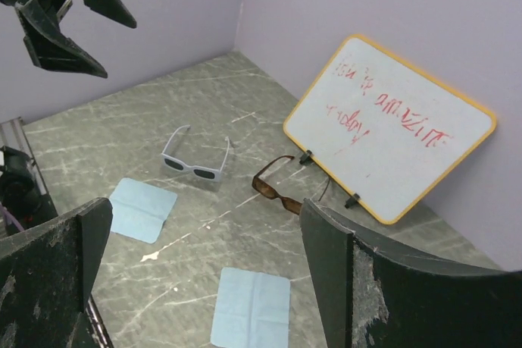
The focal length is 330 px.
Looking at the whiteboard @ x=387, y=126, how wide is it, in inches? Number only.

13.7

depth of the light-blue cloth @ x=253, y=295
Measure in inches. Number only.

23.9

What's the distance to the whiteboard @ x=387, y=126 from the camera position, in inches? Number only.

27.0

